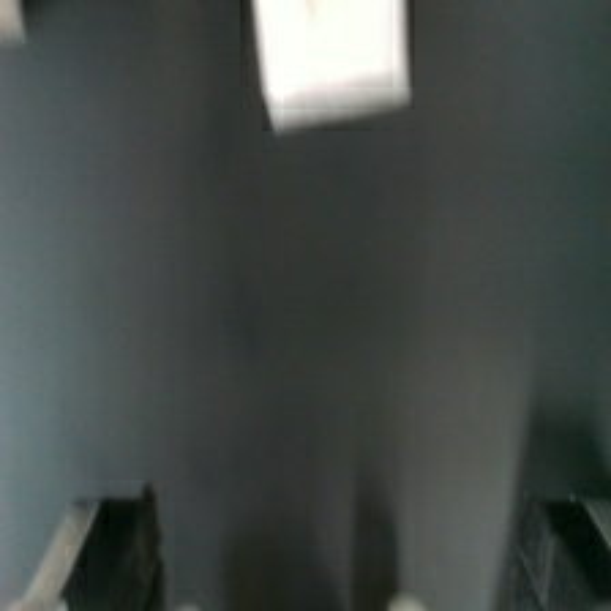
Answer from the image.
[request] the depth at the point at (x=361, y=227), in inches? Round it. Return JSON.
[reply] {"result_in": 5}
[request] distance camera the point at (x=165, y=61)
Measure in inches. Round it. Return JSON.
[reply] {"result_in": 5}
[request] Is the point at (x=315, y=126) less than 2.5 inches out from the lens? Return JSON.
[reply] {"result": false}
[request] The point at (x=162, y=345) — depth, in inches? Round it. Return JSON.
[reply] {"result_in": 5}
[request] Nearer to camera: the point at (x=511, y=541), or the point at (x=394, y=184)? Return JSON.
[reply] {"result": "point at (x=394, y=184)"}
[request] The point at (x=165, y=61) to the point at (x=511, y=541), how far, in inches? Round it. Return JSON.
[reply] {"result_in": 6}
[request] Distance of the point at (x=9, y=552) from the lens, in inches? Round it. Return JSON.
[reply] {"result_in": 6}
[request] What's the distance between the point at (x=394, y=184) and the point at (x=315, y=126), in inches? Round it. Return JSON.
[reply] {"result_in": 1}
